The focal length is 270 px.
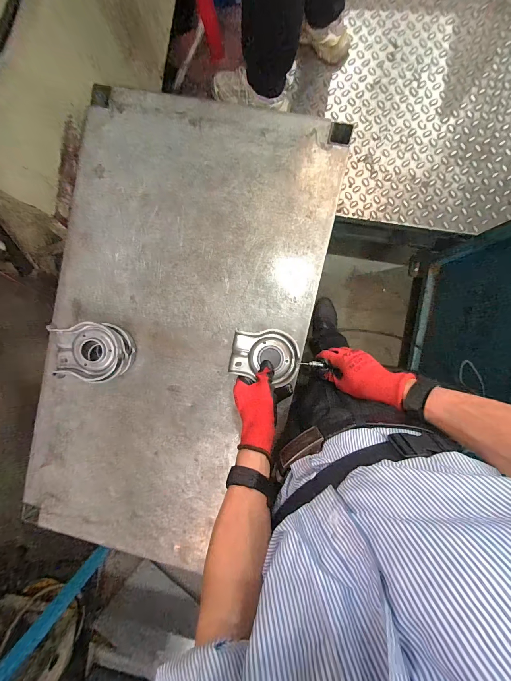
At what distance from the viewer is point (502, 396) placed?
0.645m

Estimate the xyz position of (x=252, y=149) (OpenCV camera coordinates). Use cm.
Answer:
(-0.5, -34.9, 50.0)

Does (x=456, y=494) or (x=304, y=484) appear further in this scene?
(x=304, y=484)

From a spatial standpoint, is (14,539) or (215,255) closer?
(215,255)

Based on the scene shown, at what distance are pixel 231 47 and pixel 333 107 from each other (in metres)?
0.360

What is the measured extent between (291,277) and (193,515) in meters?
0.509

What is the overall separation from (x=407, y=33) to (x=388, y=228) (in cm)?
57.6

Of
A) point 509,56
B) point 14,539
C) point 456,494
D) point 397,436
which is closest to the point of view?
point 456,494

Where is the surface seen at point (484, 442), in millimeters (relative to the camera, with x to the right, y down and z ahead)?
(266, 118, 317)

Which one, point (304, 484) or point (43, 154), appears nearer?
point (304, 484)

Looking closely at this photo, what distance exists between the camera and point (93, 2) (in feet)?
1.811

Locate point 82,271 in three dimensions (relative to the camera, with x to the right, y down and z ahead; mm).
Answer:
(-346, -139, 550)

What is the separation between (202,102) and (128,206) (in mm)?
234

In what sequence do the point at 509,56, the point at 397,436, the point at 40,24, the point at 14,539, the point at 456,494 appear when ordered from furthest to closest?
the point at 14,539, the point at 509,56, the point at 40,24, the point at 397,436, the point at 456,494

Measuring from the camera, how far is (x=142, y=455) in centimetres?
55.8

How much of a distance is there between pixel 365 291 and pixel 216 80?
94.6cm

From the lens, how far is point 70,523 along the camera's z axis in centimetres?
57.9

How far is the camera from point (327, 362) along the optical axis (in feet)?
1.603

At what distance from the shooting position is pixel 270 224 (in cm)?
50.7

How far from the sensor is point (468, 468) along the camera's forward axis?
0.949 feet

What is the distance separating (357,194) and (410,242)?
38.5 centimetres

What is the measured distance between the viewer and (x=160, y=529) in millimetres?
559

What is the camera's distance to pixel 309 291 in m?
0.505
